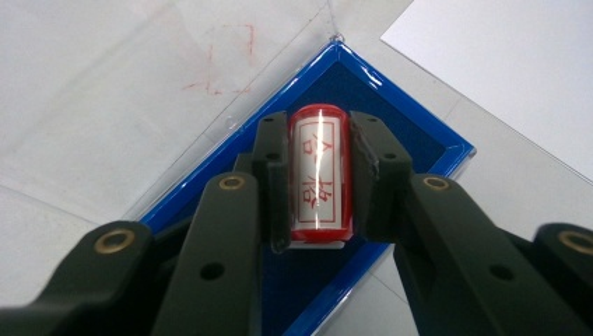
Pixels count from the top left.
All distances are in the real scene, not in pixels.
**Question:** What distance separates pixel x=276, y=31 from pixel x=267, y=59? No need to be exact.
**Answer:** About 2 cm.

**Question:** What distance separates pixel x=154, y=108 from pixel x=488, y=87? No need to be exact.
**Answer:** About 18 cm.

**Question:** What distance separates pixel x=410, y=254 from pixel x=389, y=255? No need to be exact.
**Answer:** About 6 cm.

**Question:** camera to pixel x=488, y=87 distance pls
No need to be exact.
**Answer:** About 16 cm.

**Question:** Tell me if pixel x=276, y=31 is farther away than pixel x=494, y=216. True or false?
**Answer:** True.

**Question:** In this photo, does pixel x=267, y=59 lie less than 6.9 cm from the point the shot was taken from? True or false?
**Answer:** False.

